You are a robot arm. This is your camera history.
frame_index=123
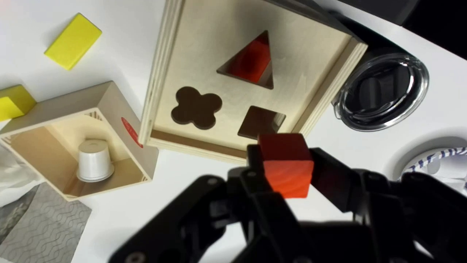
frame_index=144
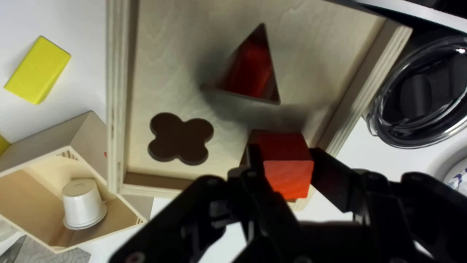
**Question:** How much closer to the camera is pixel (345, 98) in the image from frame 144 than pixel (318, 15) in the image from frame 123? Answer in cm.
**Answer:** 4.9 cm

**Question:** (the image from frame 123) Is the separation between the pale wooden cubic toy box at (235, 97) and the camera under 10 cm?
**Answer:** no

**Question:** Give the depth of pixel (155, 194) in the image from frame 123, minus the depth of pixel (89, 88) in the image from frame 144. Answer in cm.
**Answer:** 21.2 cm

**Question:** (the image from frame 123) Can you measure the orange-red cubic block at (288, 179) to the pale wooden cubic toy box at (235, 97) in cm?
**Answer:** 9.0 cm

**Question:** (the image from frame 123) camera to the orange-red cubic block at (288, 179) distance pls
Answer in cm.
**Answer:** 15.7 cm

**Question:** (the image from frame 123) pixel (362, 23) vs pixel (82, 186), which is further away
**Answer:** pixel (82, 186)

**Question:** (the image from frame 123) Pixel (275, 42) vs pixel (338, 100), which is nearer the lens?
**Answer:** pixel (275, 42)

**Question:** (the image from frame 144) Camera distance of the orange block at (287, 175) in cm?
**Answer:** 15.5 cm

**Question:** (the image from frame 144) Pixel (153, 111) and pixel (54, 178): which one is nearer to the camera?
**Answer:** pixel (153, 111)

